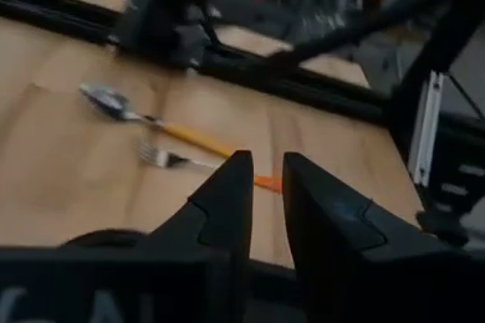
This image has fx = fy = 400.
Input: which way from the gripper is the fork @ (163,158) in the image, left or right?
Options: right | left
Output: left
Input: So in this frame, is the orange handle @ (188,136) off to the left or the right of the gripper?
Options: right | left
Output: left
